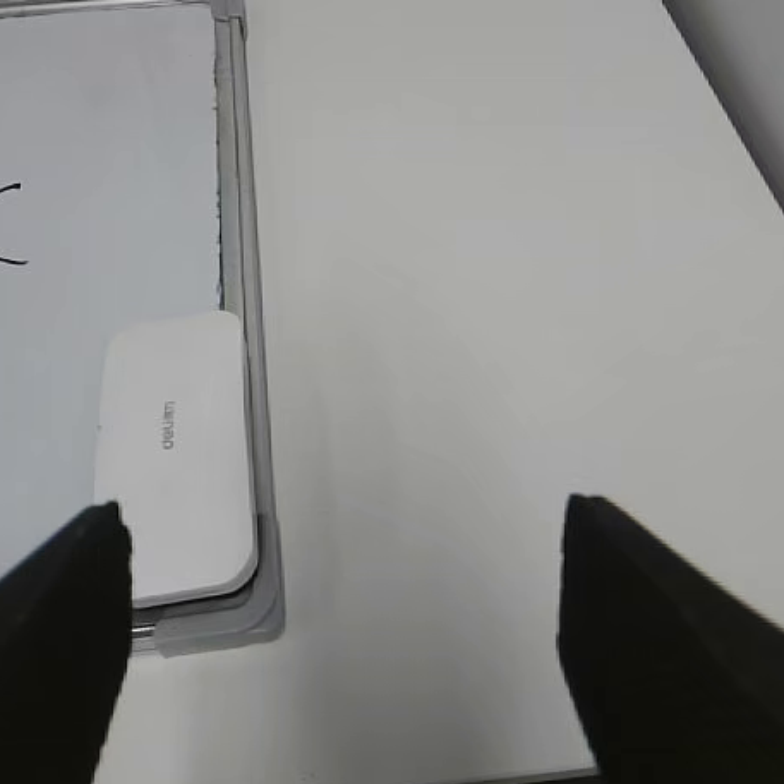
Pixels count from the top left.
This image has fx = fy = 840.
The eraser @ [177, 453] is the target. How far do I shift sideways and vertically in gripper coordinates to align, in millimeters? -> left: 62, down: 91
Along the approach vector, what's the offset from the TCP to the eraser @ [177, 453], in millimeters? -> 194
